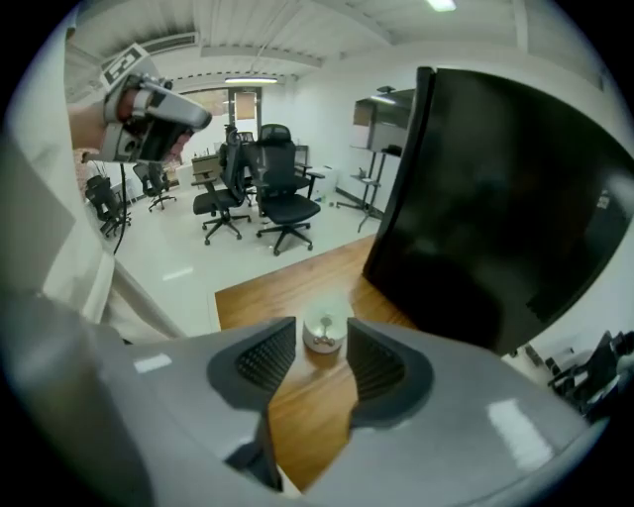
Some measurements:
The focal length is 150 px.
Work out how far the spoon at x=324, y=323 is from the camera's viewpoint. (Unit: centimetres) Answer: About 21.5 cm.
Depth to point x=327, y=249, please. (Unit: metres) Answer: Maybe 1.613 m.
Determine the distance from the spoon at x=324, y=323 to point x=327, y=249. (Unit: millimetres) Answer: That's roughly 1405 mm.
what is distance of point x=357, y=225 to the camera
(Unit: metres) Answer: It's roughly 2.044 m from the lens.
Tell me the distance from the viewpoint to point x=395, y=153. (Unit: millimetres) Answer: Point x=395, y=153 sits about 1256 mm away.
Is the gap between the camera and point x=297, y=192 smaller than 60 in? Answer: nope
